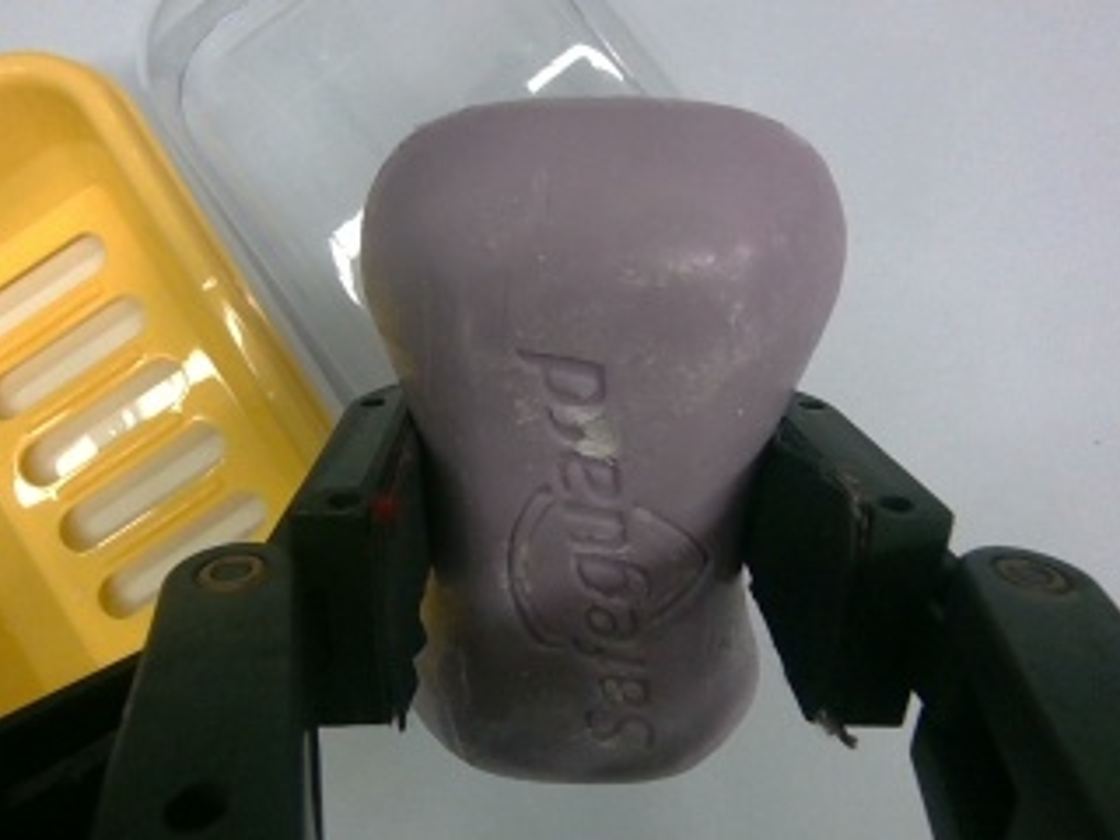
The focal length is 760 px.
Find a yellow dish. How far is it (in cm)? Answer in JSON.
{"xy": [54, 421], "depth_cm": 17.0}
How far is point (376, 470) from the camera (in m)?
0.080
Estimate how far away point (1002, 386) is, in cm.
17.3
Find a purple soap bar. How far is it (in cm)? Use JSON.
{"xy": [603, 236], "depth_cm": 7.2}
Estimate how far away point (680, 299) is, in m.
0.073
